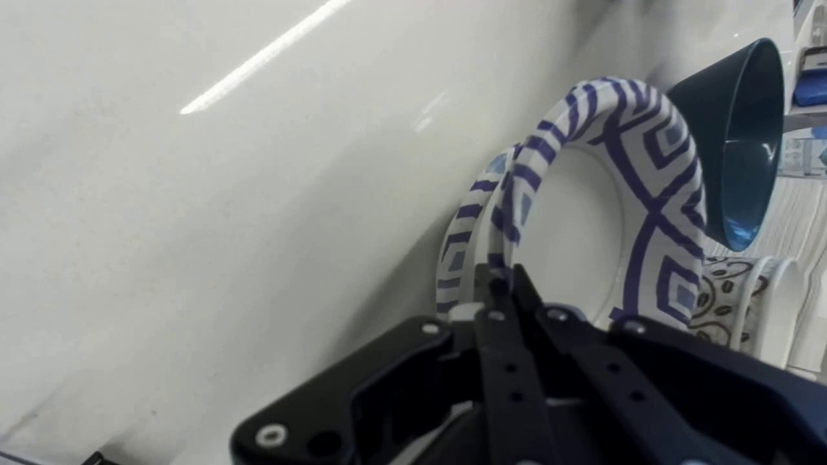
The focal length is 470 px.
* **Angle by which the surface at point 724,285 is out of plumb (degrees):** 10
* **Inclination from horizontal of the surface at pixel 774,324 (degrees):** 6
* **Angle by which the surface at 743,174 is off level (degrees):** 52
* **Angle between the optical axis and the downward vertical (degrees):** 42
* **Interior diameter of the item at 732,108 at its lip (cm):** 15
